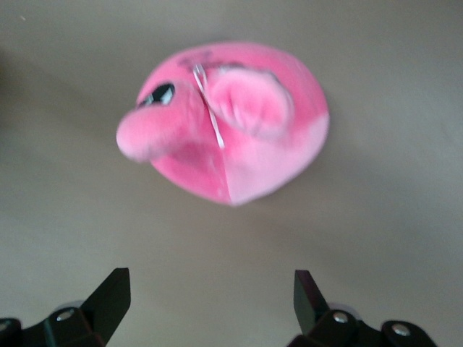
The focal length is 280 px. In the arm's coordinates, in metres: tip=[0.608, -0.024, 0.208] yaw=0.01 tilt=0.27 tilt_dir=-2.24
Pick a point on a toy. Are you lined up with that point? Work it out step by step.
Toy: pixel (228, 119)
Where the gripper would land: (250, 169)
Error right in the picture ~ 0.007 m, after correcting for the viewing angle (in raw pixels, the point is left of the landing spot)
Error up in the picture ~ 0.088 m
Picture right, in the arm's axes = (cos(yaw), sin(yaw)) = (cos(0.01), sin(0.01)) = (1.000, 0.010)
Picture up, in the arm's axes = (-sin(yaw), cos(yaw)) = (-0.010, 1.000)
Move = error right * picture right + error up * picture up = 0.007 * (1.000, 0.010) + 0.088 * (-0.010, 1.000) = (0.006, 0.088) m
Target = tip + move = (0.608, -0.024) + (0.006, 0.088) = (0.614, 0.064) m
Length of the move = sqrt(0.006**2 + 0.088**2) = 0.088 m
Lined up (within 0.02 m)? 0.088 >= 0.02, so no
